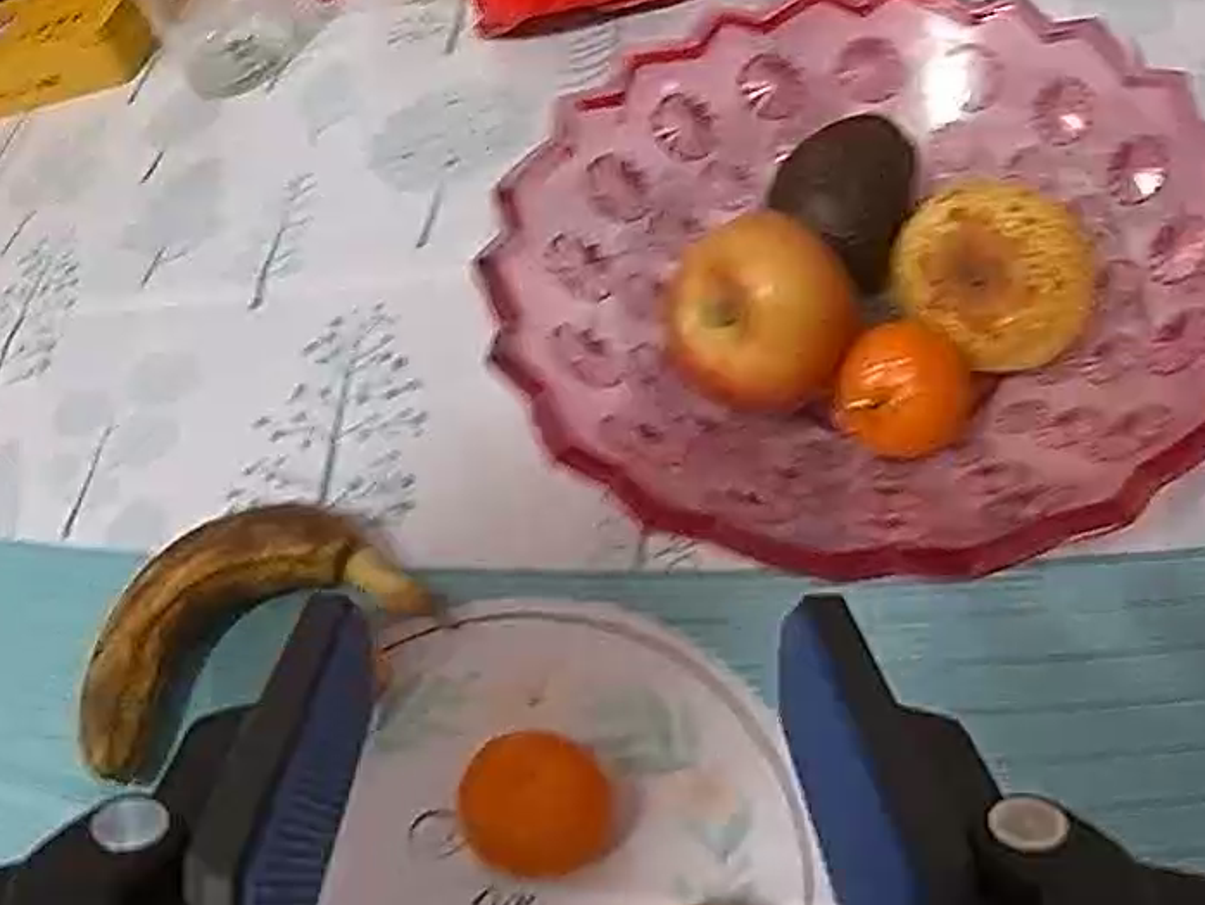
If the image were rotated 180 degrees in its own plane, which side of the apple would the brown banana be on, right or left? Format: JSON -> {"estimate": "right"}
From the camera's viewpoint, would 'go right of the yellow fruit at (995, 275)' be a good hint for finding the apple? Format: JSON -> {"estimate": "no"}
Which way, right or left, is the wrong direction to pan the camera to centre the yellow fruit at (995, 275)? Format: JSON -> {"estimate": "left"}
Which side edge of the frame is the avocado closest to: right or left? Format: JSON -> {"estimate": "right"}
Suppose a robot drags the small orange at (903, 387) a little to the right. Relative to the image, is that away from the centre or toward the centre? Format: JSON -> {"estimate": "away from the centre"}
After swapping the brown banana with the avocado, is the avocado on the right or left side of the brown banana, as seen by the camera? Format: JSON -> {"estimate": "left"}
